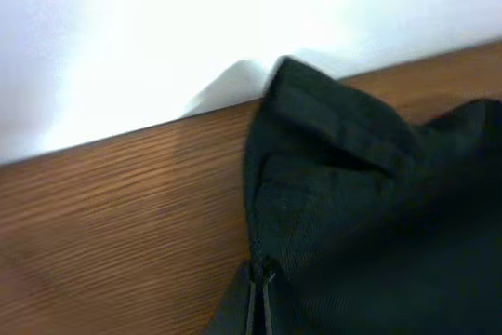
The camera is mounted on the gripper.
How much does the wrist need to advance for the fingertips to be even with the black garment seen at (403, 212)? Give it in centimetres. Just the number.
4.0
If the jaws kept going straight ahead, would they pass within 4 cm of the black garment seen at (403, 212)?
nope
